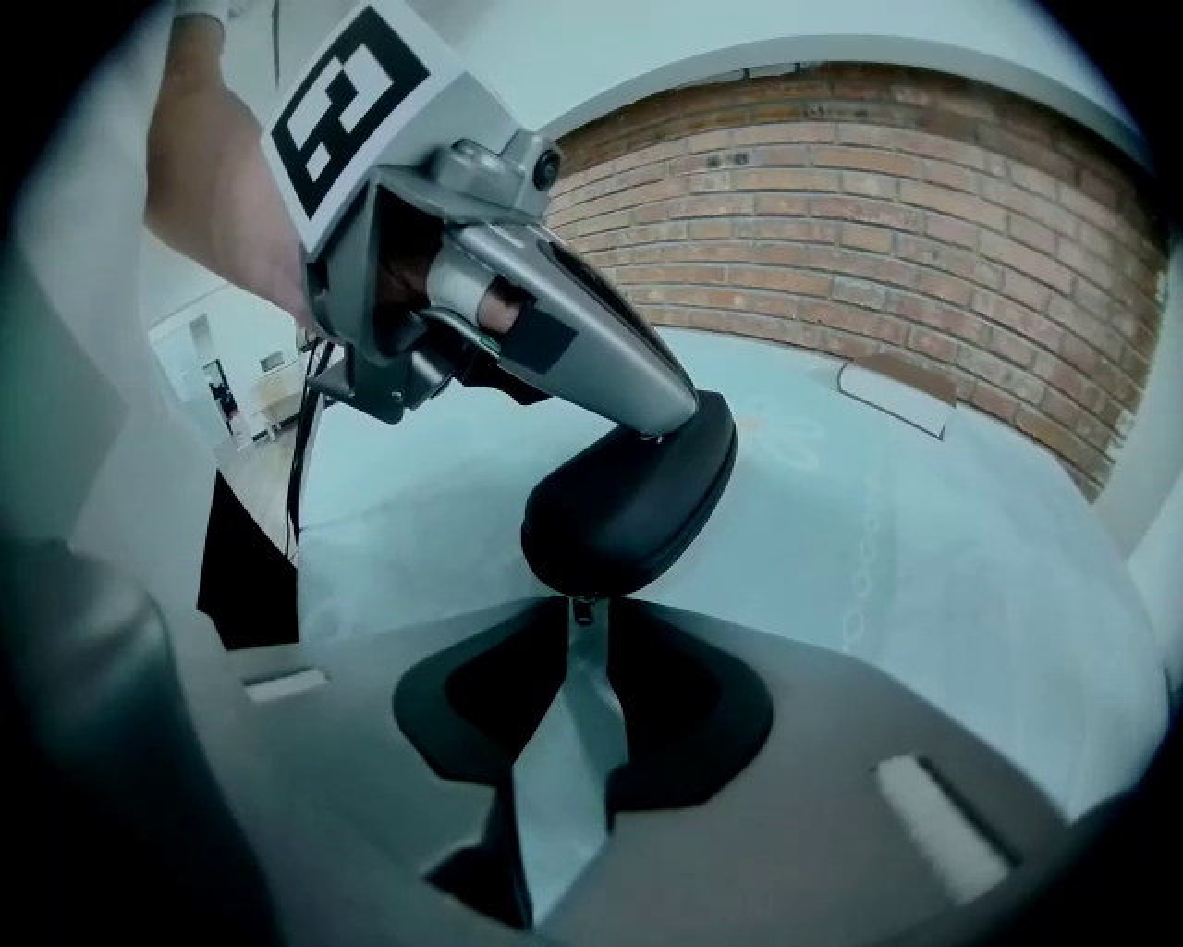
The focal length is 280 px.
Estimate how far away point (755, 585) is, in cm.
11.7
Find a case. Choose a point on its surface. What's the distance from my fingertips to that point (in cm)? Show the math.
Where the fingertips would meet: at (576, 597), depth ≈ 10.7 cm
Case: at (629, 494), depth ≈ 9.8 cm
Forward = object depth - fingertip depth = 9.8 - 10.7 = -0.9 cm
Right of the fingertips ≈ 2.0 cm
Down from the fingertips ≈ -4.3 cm
Distance = sqrt(forward^2 + right^2 + down^2) = sqrt((-0.9)^2 + 2.0^2 + (-4.3)^2) = 4.8 cm
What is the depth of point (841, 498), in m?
0.155
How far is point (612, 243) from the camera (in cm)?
72.4
